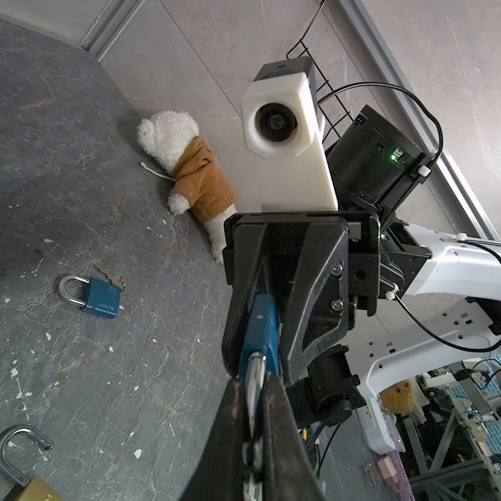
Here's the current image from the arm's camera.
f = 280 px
Would the brass padlock at pixel column 37, row 484 get closer to the centre if the camera's view shifted right?
[A] no
[B] yes
A
If the brass padlock at pixel column 37, row 484 were nudged away from the picture's centre line, which way would it travel, right or left?
[A] right
[B] left
B
Starting at the middle of the photo, does the path to the blue padlock at pixel column 101, row 293 head towards or away from the right border?
[A] towards
[B] away from
B
If a torch held at the camera lights two identical objects, which ends up lit more weakly, the brass padlock at pixel column 37, row 484 or the blue padlock at pixel column 101, row 293?
[A] the brass padlock
[B] the blue padlock
B
